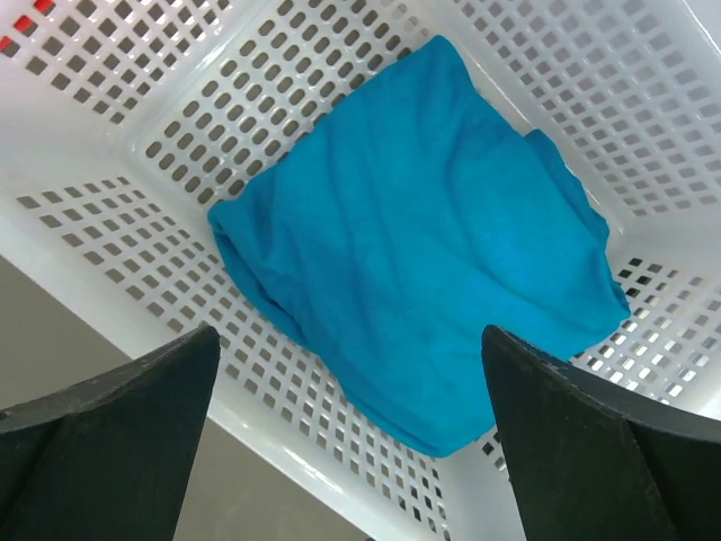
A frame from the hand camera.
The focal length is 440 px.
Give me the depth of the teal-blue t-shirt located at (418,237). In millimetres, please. 240
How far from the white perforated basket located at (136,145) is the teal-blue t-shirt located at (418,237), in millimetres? 167
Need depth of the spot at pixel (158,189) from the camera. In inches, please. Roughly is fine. 10
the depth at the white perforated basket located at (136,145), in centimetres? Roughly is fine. 25
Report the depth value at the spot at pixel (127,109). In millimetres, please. 236
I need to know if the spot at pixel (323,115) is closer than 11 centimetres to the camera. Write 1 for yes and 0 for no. 0
